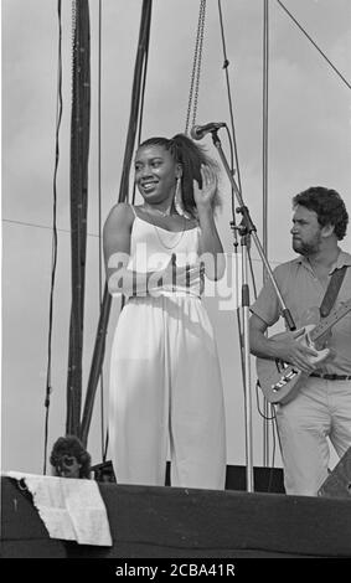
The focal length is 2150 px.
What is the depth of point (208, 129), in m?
6.069
